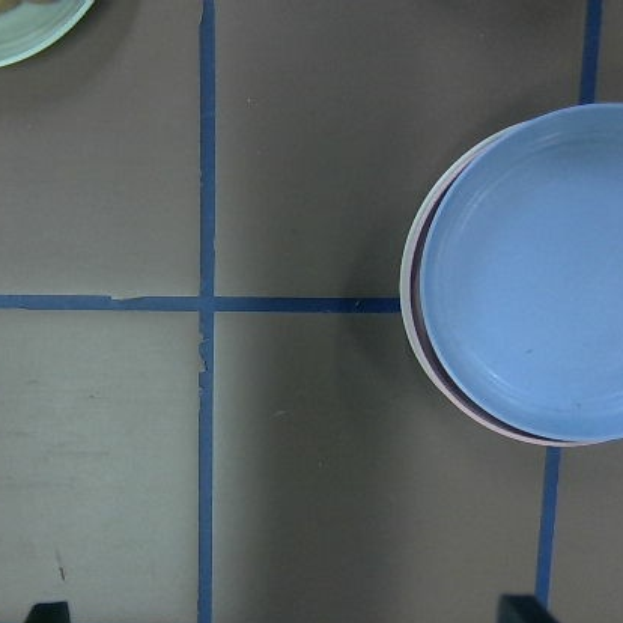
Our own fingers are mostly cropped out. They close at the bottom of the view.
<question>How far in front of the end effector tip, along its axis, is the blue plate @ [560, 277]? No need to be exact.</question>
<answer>about 31 cm</answer>
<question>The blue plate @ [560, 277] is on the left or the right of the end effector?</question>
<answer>right</answer>
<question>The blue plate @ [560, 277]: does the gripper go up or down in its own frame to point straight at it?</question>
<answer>up</answer>
